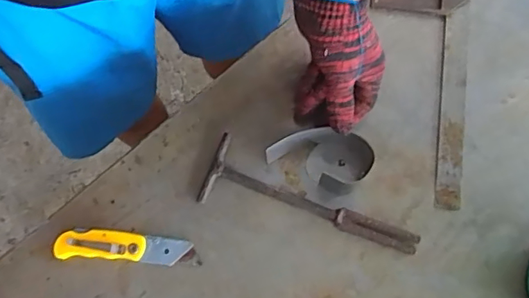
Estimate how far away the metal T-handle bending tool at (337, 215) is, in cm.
51.8
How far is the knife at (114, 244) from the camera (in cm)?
50.8
